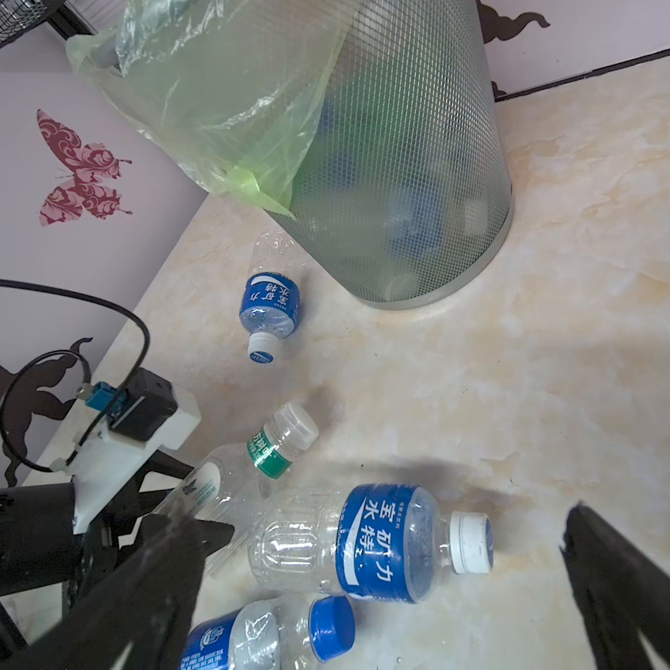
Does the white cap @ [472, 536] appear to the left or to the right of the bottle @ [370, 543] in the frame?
right
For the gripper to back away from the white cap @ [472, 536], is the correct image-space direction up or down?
up
